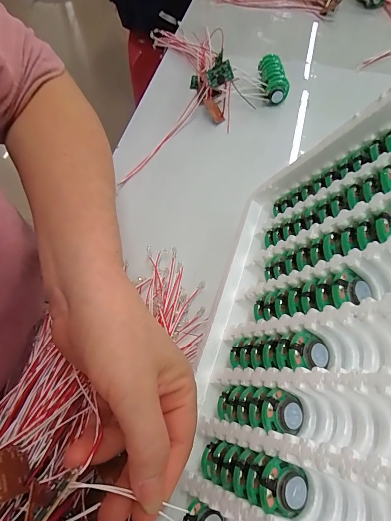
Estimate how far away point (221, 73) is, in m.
0.34
